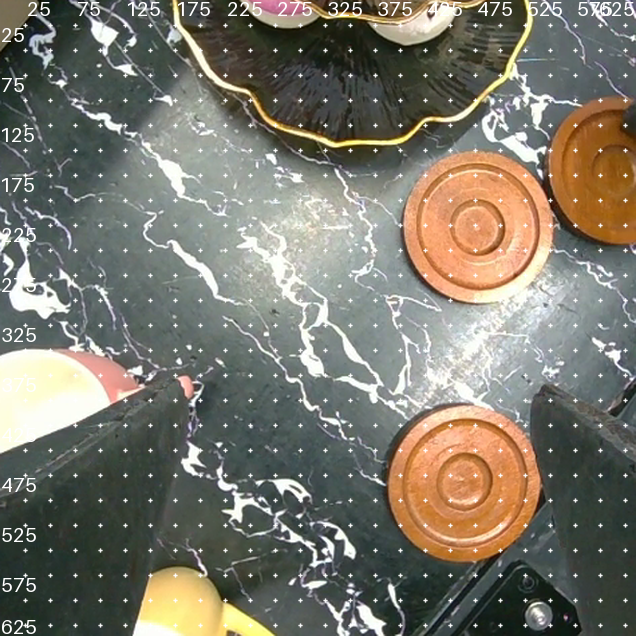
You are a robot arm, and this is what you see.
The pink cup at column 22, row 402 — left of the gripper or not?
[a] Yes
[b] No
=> a
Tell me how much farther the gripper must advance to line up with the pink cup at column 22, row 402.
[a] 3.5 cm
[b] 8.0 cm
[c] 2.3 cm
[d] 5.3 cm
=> b
